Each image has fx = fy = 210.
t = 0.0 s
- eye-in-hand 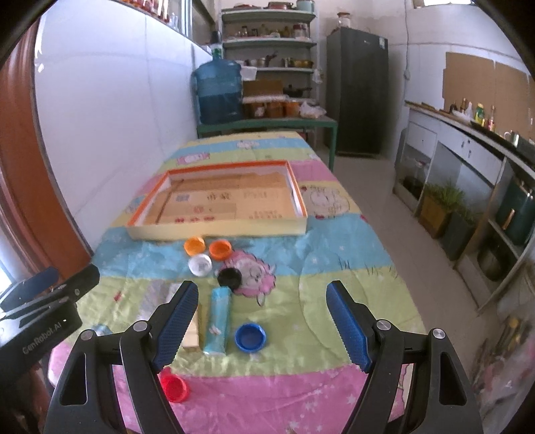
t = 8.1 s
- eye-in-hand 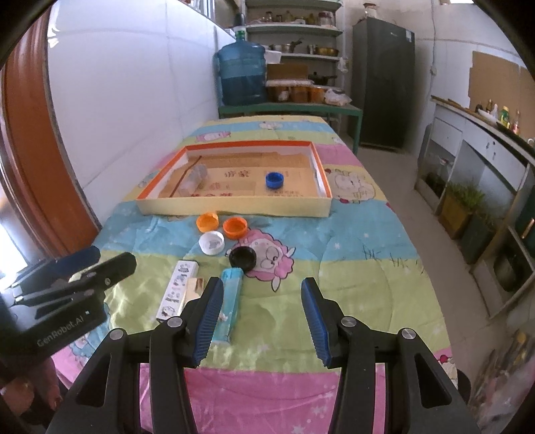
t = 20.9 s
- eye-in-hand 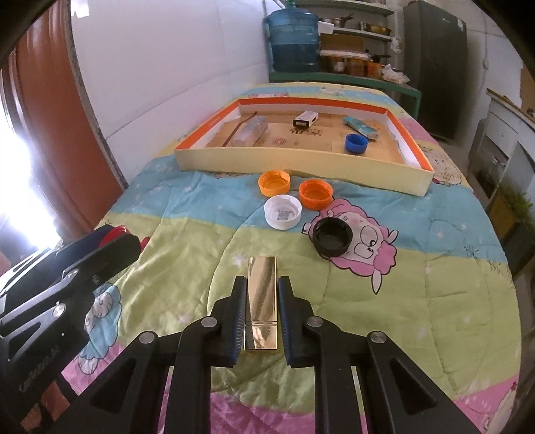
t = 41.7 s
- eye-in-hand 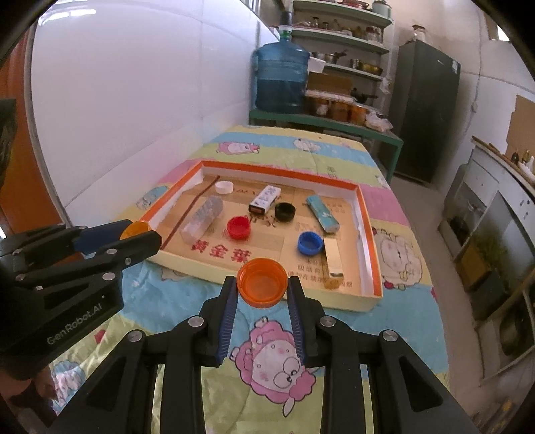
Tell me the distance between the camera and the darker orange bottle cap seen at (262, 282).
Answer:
0.122 m
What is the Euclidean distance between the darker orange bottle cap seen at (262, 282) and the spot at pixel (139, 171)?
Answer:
0.341 m
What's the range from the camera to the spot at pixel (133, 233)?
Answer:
0.142 m
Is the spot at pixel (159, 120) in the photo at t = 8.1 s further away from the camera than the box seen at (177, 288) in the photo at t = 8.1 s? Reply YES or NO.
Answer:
YES
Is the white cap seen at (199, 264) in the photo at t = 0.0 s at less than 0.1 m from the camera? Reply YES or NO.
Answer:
NO
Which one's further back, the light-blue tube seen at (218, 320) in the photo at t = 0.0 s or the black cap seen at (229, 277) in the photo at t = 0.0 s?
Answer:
the black cap
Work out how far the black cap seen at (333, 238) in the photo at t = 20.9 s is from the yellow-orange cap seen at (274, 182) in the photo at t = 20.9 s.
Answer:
0.086 m
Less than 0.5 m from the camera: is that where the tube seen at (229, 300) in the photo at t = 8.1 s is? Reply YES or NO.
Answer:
YES
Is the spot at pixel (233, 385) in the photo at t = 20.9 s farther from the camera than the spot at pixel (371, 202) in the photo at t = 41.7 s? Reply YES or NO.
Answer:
NO
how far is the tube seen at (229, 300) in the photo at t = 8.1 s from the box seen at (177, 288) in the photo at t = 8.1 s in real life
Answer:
0.058 m
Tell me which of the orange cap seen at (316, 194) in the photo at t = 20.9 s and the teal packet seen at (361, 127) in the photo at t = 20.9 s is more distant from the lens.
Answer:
the teal packet
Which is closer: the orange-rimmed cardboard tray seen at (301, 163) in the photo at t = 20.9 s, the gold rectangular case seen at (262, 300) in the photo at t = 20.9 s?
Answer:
the gold rectangular case
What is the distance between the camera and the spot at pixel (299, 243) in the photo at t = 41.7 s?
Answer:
0.246 m
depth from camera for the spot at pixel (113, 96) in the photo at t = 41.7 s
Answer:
0.208 m
